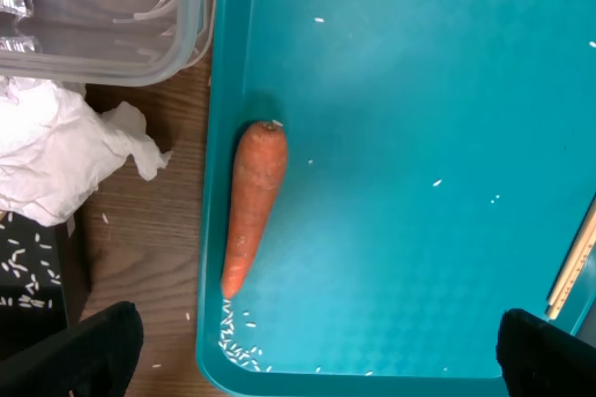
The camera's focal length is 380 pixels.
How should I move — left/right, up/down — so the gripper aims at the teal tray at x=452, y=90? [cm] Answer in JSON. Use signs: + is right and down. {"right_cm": 8.1, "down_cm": -2.6}
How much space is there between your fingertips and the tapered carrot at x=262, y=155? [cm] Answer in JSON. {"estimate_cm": 12.7}
